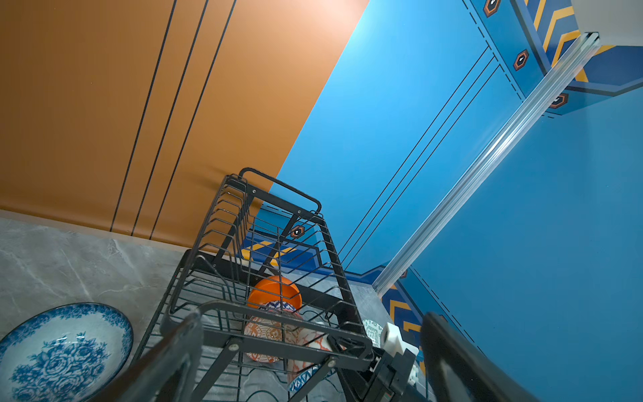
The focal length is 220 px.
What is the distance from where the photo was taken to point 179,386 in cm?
7.7

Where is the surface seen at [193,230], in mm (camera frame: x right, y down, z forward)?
(-295, 76, 553)

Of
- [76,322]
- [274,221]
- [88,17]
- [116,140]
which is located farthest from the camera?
[274,221]

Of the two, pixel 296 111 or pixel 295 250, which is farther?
pixel 295 250

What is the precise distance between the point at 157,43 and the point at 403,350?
58.1cm

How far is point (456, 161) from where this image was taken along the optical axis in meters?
0.718

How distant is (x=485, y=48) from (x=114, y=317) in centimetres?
89.0

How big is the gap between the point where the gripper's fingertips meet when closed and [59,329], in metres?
0.397

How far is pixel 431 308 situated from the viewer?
75.2 centimetres

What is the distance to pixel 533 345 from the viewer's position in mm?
542

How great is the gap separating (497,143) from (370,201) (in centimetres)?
44.2

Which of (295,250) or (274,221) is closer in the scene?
(274,221)

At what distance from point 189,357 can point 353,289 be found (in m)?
0.766

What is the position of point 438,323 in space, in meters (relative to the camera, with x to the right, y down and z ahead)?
(0.048, 0.045, 0.086)

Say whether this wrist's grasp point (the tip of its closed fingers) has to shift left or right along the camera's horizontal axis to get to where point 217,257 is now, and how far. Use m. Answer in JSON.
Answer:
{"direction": "left", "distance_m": 0.199}

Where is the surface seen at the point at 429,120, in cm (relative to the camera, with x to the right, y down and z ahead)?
(31.4, -19.4, 60.7)

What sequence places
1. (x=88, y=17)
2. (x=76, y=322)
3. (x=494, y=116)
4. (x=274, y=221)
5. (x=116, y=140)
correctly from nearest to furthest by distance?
(x=76, y=322)
(x=88, y=17)
(x=116, y=140)
(x=274, y=221)
(x=494, y=116)

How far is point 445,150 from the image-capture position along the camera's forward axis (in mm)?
678

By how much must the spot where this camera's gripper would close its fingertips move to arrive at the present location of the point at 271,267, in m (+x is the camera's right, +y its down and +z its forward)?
(-0.091, 0.094, 0.401)

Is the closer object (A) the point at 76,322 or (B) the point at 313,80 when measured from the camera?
(A) the point at 76,322

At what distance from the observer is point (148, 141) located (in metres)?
0.428

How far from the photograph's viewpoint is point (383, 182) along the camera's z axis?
26.34 inches

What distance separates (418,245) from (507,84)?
525 millimetres

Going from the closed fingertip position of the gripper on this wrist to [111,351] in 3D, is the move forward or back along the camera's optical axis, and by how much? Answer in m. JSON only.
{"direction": "forward", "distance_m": 0.212}

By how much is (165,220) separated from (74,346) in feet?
0.849

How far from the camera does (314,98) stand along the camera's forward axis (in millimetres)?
484

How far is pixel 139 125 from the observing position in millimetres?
411
